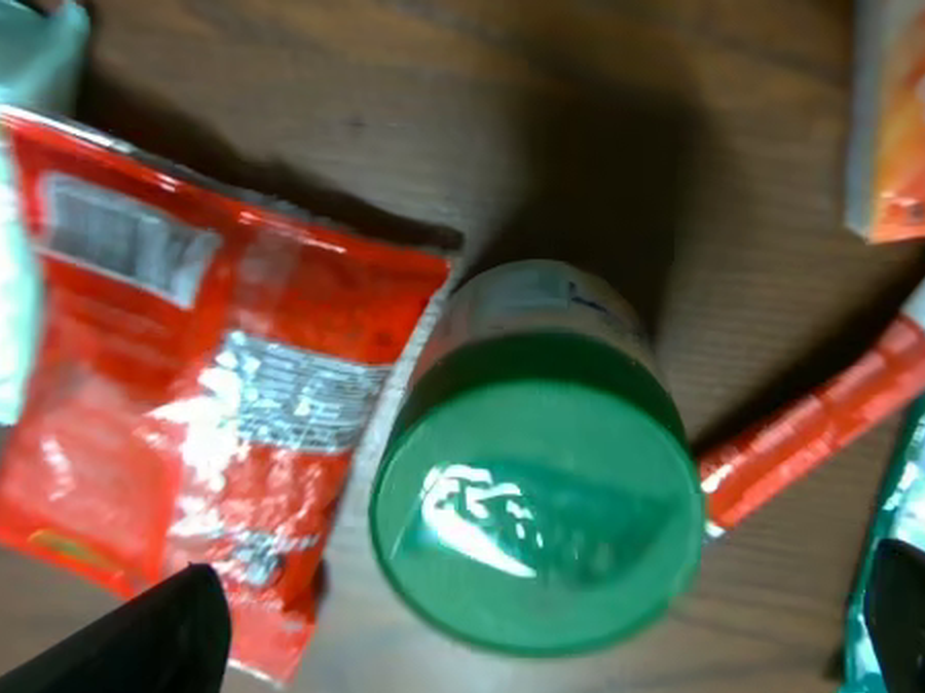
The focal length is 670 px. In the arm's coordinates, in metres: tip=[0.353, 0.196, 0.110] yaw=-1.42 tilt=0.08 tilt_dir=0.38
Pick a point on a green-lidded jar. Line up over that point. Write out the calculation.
Green-lidded jar: at (539, 504)
Spot straight below the gripper: (532, 516)
Offset right in the image ≈ 0.001 m
Offset up in the image ≈ 0.002 m
Image right, in the arm's axes = (cos(yaw), sin(yaw)) = (cos(-1.42), sin(-1.42)) = (0.150, -0.989)
Image up, in the arm's axes = (-sin(yaw), cos(yaw)) = (0.989, 0.150)
Move = offset right * image right + offset up * image up = 0.001 * (0.150, -0.989) + 0.002 * (0.989, 0.150) = (0.002, -0.001) m
New position = tip + move = (0.353, 0.196) + (0.002, -0.001) = (0.355, 0.195) m
Distance to move = sqrt(0.002^2 + (-0.001)^2) = 0.002 m
Lined up to begin with (within 0.02 m)? 0.002 < 0.02, so yes
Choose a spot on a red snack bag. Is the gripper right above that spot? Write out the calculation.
Red snack bag: at (233, 315)
Spot straight below the gripper: (532, 516)
Offset right in the image ≈ -0.077 m
Offset up in the image ≈ 0.020 m
Image right, in the arm's axes = (cos(yaw), sin(yaw)) = (cos(-1.42), sin(-1.42)) = (0.150, -0.989)
Image up, in the arm's axes = (-sin(yaw), cos(yaw)) = (0.989, 0.150)
Move = offset right * image right + offset up * image up = -0.077 * (0.150, -0.989) + 0.020 * (0.989, 0.150) = (0.008, 0.079) m
New position = tip + move = (0.353, 0.196) + (0.008, 0.079) = (0.361, 0.275) m
Distance to move = sqrt(0.008^2 + 0.079^2) = 0.079 m
Lined up (within 0.02 m)? 0.079 >= 0.02, so no
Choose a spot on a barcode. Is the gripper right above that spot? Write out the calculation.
Barcode: at (114, 235)
Spot straight below the gripper: (532, 516)
Offset right in the image ≈ -0.106 m
Offset up in the image ≈ 0.039 m
Image right, in the arm's axes = (cos(yaw), sin(yaw)) = (cos(-1.42), sin(-1.42)) = (0.150, -0.989)
Image up, in the arm's axes = (-sin(yaw), cos(yaw)) = (0.989, 0.150)
Move = offset right * image right + offset up * image up = -0.106 * (0.150, -0.989) + 0.039 * (0.989, 0.150) = (0.023, 0.111) m
New position = tip + move = (0.353, 0.196) + (0.023, 0.111) = (0.376, 0.307) m
Distance to move = sqrt(0.023^2 + 0.111^2) = 0.113 m
Lined up (within 0.02 m)? 0.113 >= 0.02, so no
